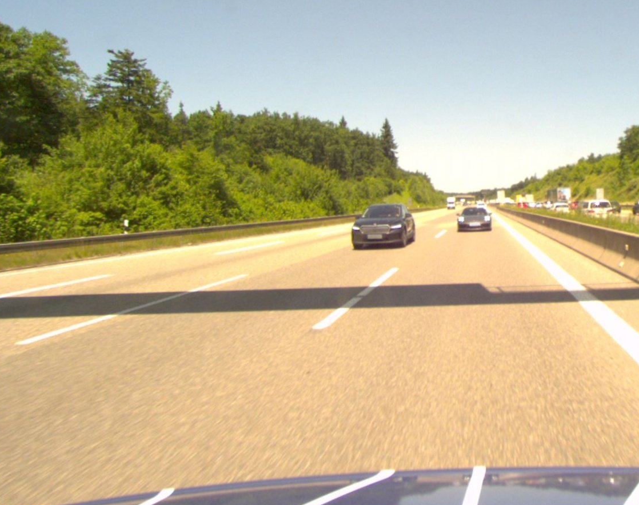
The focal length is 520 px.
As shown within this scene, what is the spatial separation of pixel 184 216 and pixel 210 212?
2862mm

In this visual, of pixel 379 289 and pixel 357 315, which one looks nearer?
pixel 357 315

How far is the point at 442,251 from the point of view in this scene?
56.0 feet

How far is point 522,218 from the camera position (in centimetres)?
3418

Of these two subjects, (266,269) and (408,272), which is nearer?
(408,272)

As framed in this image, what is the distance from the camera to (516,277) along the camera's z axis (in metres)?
10.5

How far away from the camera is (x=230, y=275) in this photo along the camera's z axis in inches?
578

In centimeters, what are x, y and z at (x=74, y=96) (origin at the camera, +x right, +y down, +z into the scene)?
(-3037, -2092, 8049)

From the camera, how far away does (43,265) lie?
66.6 feet

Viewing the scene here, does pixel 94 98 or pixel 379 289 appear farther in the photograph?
pixel 94 98

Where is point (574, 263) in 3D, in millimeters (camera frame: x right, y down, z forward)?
(6280, 340, 11815)

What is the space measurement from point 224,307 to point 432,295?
11.7ft

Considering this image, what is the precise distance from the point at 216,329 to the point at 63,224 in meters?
20.0

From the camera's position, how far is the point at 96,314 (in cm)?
1049

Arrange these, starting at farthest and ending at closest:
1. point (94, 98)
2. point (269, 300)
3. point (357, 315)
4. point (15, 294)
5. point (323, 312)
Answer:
1. point (94, 98)
2. point (15, 294)
3. point (269, 300)
4. point (323, 312)
5. point (357, 315)

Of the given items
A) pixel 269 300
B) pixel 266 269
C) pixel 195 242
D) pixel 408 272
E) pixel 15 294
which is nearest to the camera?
pixel 269 300

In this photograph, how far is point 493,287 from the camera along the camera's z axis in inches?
380

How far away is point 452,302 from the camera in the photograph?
28.1 ft

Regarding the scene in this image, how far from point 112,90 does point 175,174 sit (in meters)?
55.6

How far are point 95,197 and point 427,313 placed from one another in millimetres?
24739

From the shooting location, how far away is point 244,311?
936cm

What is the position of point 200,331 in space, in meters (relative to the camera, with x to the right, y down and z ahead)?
(-1.48, 1.07, 8.24)

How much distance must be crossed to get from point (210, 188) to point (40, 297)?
26.3 metres
